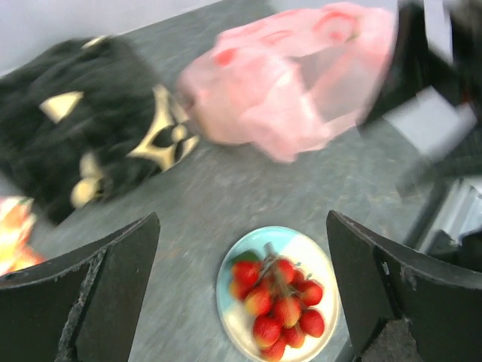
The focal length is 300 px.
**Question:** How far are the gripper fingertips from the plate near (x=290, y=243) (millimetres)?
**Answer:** 383

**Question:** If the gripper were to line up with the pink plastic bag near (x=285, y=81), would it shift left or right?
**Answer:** right

